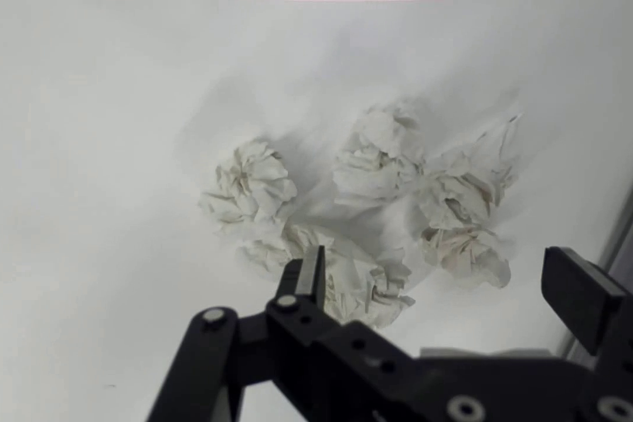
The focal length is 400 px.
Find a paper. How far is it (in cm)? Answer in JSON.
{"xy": [248, 204], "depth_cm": 18.0}
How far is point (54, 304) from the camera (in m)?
0.220
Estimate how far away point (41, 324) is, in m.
0.226
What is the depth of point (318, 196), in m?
0.227
